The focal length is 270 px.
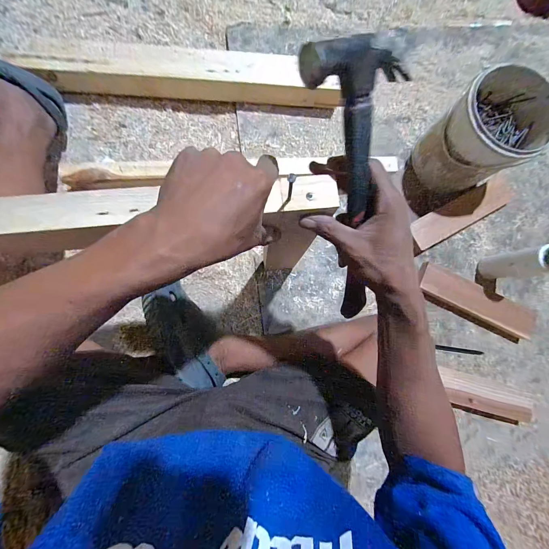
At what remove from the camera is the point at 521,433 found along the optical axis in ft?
1.984

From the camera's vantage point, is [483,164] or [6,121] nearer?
[6,121]

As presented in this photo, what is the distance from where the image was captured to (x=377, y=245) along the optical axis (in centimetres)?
26.3

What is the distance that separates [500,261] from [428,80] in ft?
1.613

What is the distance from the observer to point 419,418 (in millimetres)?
304

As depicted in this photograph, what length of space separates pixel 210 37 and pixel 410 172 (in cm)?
59.1

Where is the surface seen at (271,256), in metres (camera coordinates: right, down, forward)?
(-0.006, -0.042, 0.602)

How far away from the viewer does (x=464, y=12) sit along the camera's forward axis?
73.4 centimetres

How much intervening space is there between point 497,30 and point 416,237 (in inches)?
25.64

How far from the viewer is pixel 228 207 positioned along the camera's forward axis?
0.214 metres

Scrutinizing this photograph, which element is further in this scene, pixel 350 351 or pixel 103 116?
pixel 103 116

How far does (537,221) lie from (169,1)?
104.8cm

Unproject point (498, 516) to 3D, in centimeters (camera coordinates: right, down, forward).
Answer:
(51.0, 55.1, 60.6)

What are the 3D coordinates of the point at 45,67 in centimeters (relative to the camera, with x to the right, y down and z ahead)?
(-45.2, -40.8, 52.6)

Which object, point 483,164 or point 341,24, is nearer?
point 483,164

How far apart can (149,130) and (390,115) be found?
581 millimetres

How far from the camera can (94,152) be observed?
0.582 meters

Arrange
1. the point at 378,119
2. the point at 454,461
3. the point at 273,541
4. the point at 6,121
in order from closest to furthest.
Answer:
the point at 273,541, the point at 454,461, the point at 6,121, the point at 378,119

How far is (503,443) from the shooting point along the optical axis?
0.602m

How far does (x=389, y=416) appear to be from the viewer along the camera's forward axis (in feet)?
1.045

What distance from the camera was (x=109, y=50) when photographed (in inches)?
21.48

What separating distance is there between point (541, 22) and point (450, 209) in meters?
0.635

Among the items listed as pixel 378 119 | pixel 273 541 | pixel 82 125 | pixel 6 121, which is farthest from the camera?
pixel 378 119
